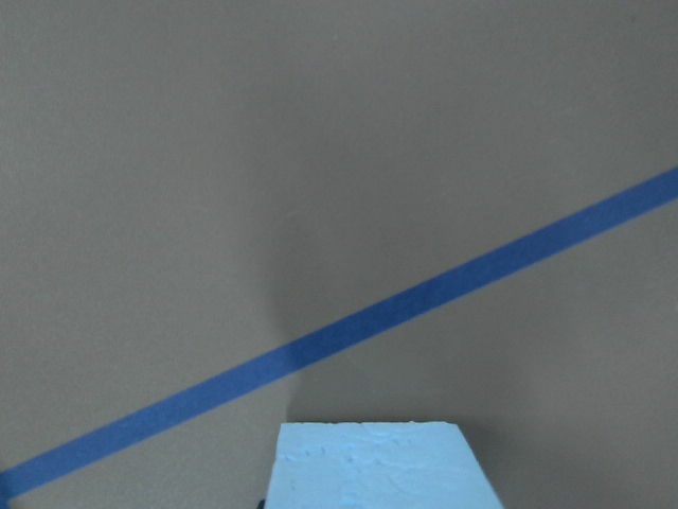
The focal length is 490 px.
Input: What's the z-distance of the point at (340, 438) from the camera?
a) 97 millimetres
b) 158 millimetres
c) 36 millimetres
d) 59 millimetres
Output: b
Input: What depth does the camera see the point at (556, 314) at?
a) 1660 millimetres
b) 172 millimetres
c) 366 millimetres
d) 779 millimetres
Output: b
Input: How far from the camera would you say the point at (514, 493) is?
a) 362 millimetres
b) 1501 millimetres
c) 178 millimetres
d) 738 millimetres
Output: c
